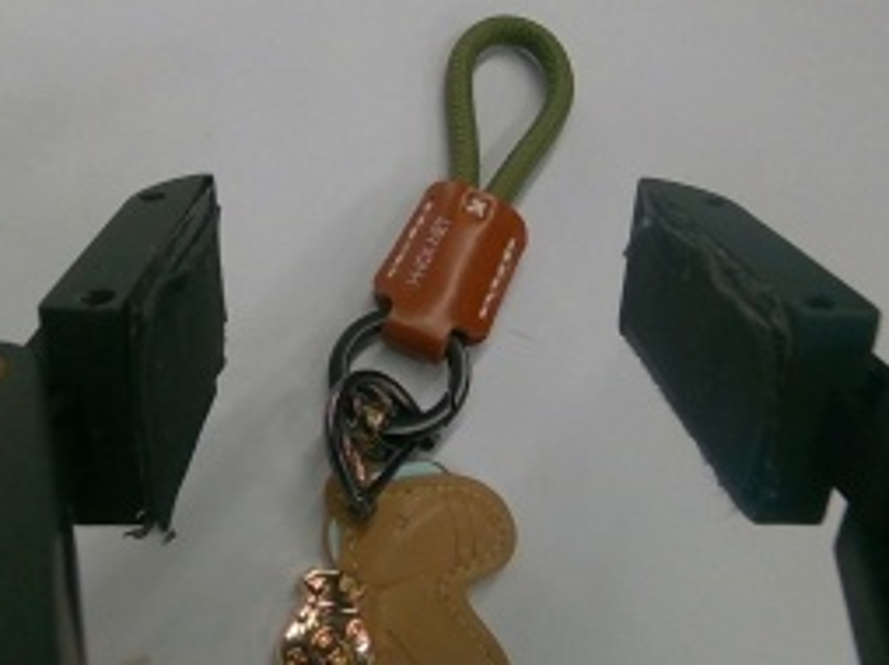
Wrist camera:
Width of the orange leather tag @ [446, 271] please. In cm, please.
I'd say 2.5 cm.

